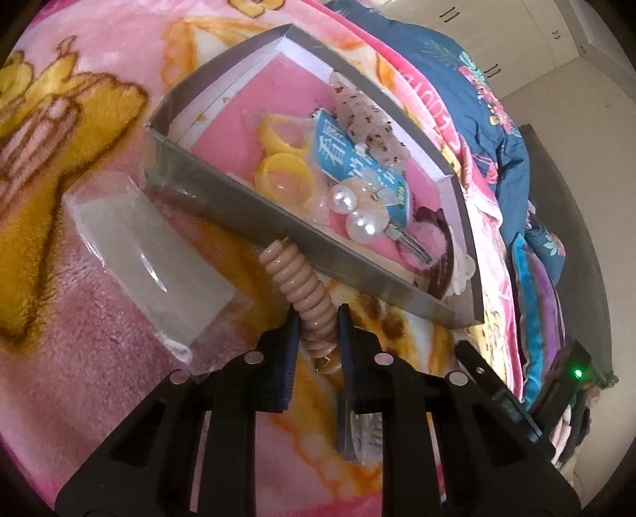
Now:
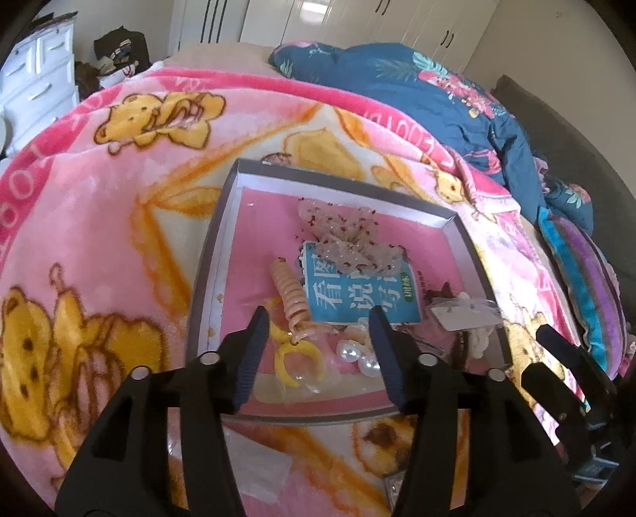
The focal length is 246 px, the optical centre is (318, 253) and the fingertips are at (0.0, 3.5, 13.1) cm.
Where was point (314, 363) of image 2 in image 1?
[303, 187]
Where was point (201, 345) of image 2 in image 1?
[184, 120]
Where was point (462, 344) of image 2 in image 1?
[445, 268]
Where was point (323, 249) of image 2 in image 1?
[337, 121]
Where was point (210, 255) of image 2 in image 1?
[230, 63]
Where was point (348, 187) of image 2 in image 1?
[375, 95]
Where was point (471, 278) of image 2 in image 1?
[455, 230]
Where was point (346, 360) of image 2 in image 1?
[336, 206]
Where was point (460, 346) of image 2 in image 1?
[444, 268]
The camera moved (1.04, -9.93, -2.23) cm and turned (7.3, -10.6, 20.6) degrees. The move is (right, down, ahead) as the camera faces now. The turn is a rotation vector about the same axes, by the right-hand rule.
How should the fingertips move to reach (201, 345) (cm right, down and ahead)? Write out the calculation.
Same point in image 1: (184, 120)
Lens distortion: too large to triangulate
Estimated depth: about 14.3 cm
Right of the camera: about -7.8 cm
Down from the camera: about 6.2 cm
From the fingertips = (right, down, depth) - fingertips = (-7.8, 6.2, 14.3) - (0.0, 3.5, 13.1) = (-7.8, 2.7, 1.2) cm
Between the fingers? no
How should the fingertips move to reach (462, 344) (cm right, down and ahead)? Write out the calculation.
Same point in image 1: (445, 268)
Lens distortion: too large to triangulate
Estimated depth: about 20.1 cm
Right of the camera: about 14.3 cm
Down from the camera: about 9.1 cm
From the fingertips = (right, down, depth) - fingertips = (14.3, 9.1, 20.1) - (0.0, 3.5, 13.1) = (14.3, 5.6, 7.0) cm
Between the fingers? no
